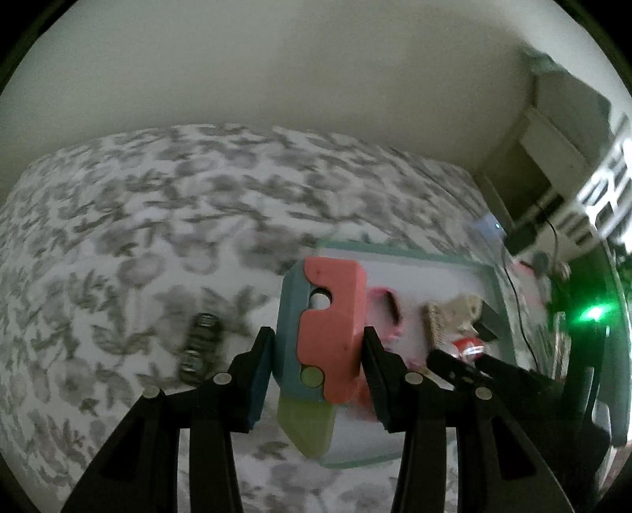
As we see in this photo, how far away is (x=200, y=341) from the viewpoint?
0.629 feet

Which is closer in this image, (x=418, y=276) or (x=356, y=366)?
(x=356, y=366)

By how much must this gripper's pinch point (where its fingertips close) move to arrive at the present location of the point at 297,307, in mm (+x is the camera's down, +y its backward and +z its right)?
(-18, 17, -8)

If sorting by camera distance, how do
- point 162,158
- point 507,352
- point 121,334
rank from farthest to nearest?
point 162,158 → point 507,352 → point 121,334

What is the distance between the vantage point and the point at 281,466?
17.3 cm

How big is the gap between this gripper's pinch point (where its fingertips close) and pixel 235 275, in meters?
0.156

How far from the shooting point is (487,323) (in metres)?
0.260

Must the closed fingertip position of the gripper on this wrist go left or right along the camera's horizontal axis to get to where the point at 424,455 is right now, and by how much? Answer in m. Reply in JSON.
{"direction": "right", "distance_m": 0.029}

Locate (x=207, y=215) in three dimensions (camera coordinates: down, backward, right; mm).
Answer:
(-69, -276, -134)

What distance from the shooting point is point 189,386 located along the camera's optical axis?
7.55 inches

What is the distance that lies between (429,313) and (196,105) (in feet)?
1.791

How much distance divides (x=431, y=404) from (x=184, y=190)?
35.8 centimetres

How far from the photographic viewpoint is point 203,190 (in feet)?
0.987

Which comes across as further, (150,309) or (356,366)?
(150,309)

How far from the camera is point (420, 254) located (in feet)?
0.956

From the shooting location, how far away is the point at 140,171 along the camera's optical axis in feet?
0.980

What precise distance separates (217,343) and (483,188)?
28.96 inches

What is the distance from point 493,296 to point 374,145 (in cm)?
36.6

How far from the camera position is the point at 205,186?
0.998ft

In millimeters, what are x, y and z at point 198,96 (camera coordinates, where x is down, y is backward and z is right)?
(-346, -347, -231)

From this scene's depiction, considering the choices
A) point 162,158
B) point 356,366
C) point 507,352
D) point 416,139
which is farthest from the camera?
point 416,139

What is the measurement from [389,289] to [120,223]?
0.350 meters

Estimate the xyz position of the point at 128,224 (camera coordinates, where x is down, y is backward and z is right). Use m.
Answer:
(-0.061, -0.245, -0.244)

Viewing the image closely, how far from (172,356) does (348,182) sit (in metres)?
0.339

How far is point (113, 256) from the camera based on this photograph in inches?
8.98

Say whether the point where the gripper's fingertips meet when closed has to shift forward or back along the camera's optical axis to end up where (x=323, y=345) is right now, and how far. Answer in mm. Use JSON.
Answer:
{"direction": "back", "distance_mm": 24}

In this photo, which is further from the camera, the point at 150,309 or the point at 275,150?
the point at 275,150
